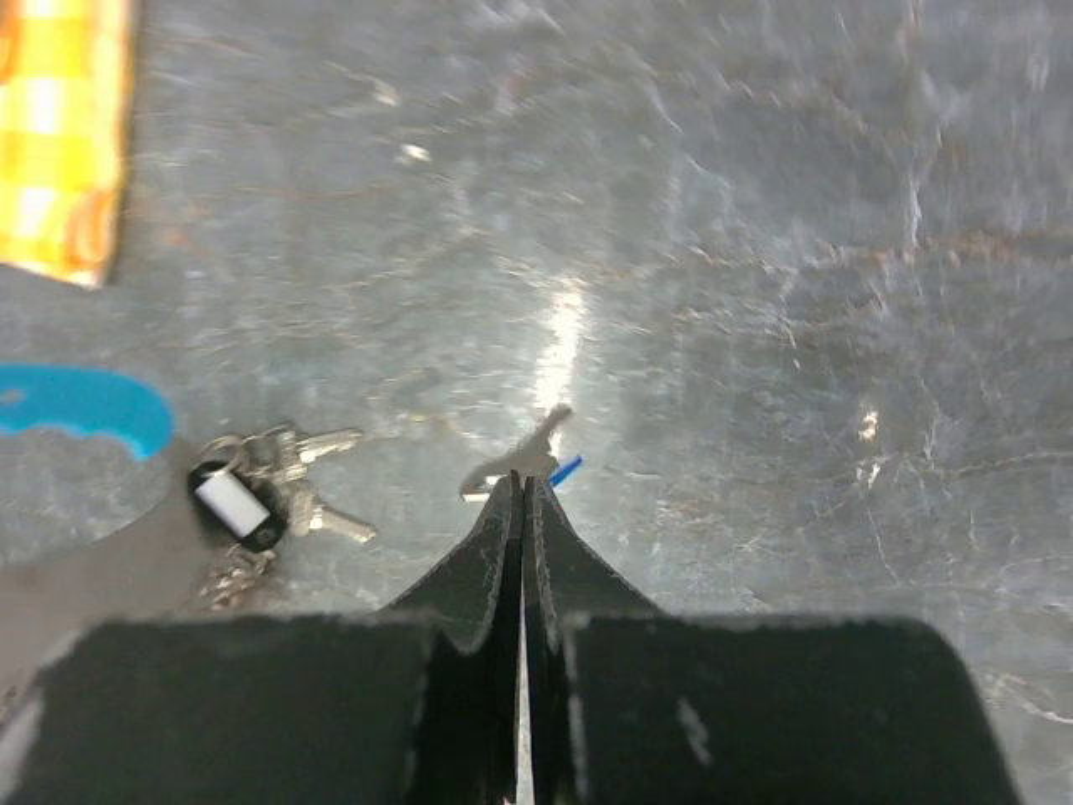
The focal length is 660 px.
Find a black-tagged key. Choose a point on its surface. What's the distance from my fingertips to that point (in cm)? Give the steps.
Where the fingertips would meet: pixel (525, 495), depth ≈ 14.9 cm
Black-tagged key: pixel (237, 507), depth ≈ 28.8 cm
Ahead = object depth - fingertip depth = 28.8 - 14.9 = 13.9 cm
Right of the fingertips ≈ -12.9 cm
Down from the fingertips ≈ 2.5 cm
Straight-line distance = √(ahead² + right² + down²) = √(13.9² + (-12.9)² + 2.5²) = 19.1 cm
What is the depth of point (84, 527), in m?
0.360
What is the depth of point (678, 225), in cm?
21.1
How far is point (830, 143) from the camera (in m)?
0.190
